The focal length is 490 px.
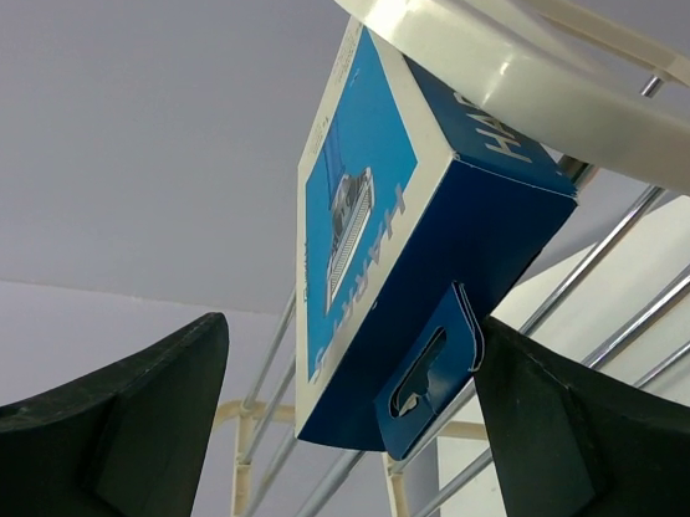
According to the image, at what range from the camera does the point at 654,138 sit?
0.125m

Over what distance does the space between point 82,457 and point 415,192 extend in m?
0.089

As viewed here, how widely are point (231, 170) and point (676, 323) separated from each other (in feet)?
1.470

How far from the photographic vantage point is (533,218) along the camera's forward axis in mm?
116

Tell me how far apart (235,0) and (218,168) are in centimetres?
17.9

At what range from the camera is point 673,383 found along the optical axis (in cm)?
44.3

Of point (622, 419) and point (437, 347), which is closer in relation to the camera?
point (622, 419)

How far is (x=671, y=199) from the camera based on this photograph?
479mm

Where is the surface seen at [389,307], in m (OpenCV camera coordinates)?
(0.012, 0.013, 0.133)

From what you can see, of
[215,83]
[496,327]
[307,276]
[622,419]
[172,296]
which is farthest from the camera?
[172,296]

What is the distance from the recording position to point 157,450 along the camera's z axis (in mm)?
98

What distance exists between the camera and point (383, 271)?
0.131 m

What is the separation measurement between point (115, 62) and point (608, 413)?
42.8 centimetres

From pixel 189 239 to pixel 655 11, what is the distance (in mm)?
516

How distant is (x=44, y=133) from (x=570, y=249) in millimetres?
582

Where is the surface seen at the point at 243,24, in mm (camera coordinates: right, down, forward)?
(-75, -172, 356)

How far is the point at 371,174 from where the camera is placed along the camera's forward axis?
0.158 meters

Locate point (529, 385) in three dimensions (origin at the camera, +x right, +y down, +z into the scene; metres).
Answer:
(0.037, 0.025, 0.097)

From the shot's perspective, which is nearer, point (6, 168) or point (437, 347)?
point (437, 347)

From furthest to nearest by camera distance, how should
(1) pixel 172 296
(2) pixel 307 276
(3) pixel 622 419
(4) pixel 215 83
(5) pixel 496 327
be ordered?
(1) pixel 172 296 → (4) pixel 215 83 → (2) pixel 307 276 → (5) pixel 496 327 → (3) pixel 622 419

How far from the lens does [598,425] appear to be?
0.228ft

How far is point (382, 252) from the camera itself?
0.442ft

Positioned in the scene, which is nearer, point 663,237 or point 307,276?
point 307,276
